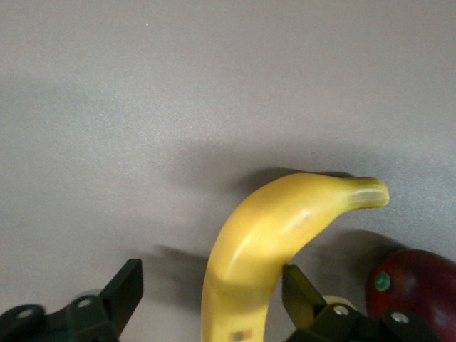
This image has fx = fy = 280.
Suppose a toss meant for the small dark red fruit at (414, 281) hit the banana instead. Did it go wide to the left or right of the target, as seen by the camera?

Left.

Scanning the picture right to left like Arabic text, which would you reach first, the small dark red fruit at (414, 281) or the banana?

The small dark red fruit.

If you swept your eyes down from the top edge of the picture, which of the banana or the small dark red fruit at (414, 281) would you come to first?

The banana.

